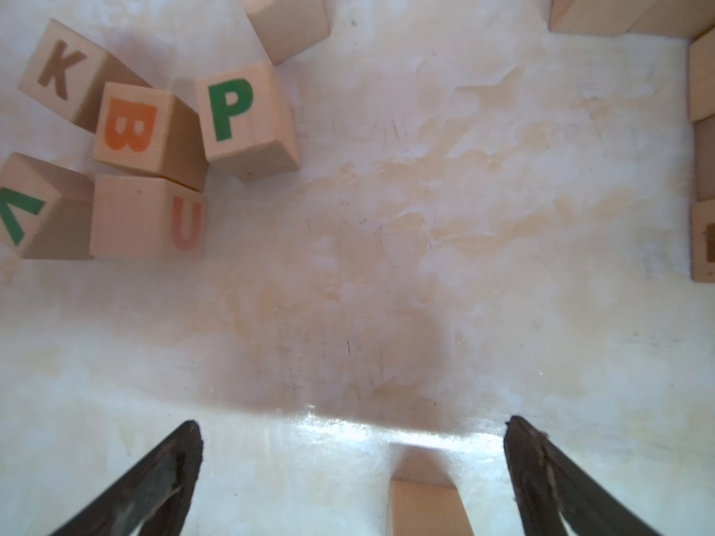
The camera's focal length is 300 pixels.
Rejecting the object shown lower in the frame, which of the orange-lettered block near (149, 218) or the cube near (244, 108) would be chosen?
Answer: the cube
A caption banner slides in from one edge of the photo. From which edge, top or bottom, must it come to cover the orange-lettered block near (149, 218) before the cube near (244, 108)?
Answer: bottom
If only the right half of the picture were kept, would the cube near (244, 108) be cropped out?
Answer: yes
